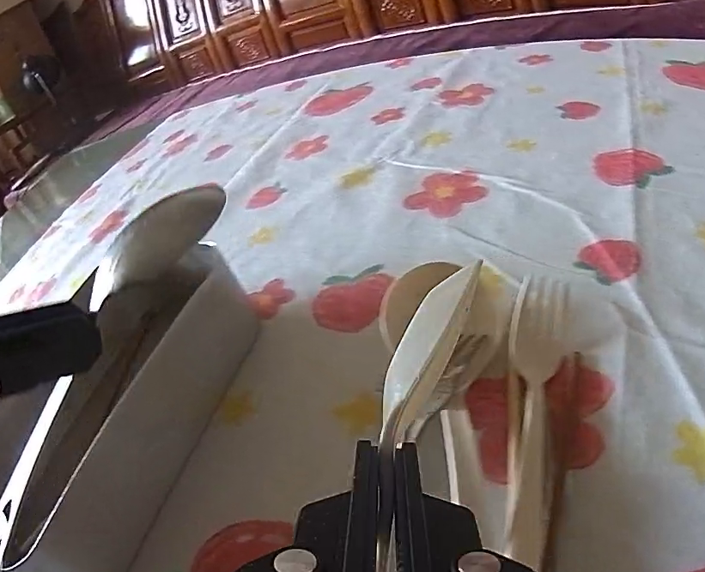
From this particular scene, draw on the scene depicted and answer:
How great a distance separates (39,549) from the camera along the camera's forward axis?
17.0 cm

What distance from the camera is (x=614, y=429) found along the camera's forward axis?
186mm

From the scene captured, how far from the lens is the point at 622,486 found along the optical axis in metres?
0.167

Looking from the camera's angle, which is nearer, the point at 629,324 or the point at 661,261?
the point at 629,324

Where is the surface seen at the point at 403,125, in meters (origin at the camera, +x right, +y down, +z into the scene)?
(0.044, -0.145, 0.459)

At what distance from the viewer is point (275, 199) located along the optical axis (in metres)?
0.434

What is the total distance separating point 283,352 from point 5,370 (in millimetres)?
177

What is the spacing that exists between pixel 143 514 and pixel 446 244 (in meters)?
0.222

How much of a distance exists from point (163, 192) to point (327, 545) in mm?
530

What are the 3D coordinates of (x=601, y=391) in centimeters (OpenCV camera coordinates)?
(10.4, 4.3, 20.1)

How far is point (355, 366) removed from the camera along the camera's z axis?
261mm

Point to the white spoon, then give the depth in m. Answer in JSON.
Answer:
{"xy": [432, 335], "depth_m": 0.140}

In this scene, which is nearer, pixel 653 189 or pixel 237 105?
pixel 653 189

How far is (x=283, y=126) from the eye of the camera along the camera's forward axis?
1.844 ft

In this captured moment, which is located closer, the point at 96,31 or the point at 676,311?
the point at 676,311

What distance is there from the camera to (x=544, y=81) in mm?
449

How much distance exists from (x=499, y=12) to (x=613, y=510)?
1.202 m

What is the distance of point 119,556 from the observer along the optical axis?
0.206m
